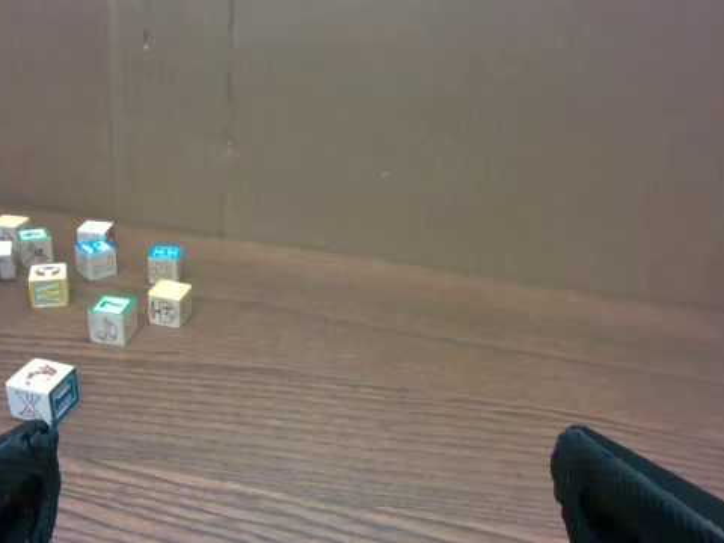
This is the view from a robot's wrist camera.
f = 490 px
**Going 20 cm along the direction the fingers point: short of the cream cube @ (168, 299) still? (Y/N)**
Y

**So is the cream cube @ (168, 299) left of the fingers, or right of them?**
left

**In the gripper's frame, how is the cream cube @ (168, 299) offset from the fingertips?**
left 13.6 cm; down 13.2 cm; forward 30.9 cm

